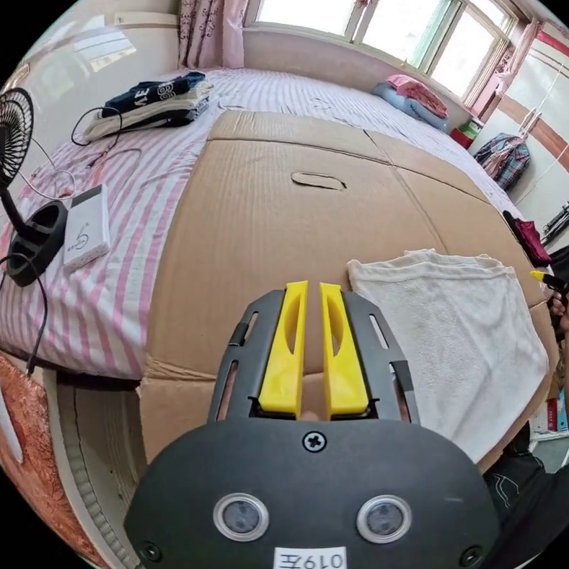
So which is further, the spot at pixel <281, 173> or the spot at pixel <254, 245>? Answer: the spot at pixel <281, 173>
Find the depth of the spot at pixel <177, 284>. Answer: 275 millimetres
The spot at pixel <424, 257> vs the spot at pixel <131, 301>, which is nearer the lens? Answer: the spot at pixel <131, 301>
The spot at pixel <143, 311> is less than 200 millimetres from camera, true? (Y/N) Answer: N
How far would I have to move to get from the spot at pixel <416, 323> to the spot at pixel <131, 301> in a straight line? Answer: 449 millimetres
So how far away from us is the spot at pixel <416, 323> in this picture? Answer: 279 millimetres
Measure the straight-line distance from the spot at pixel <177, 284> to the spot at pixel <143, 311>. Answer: 67 millimetres
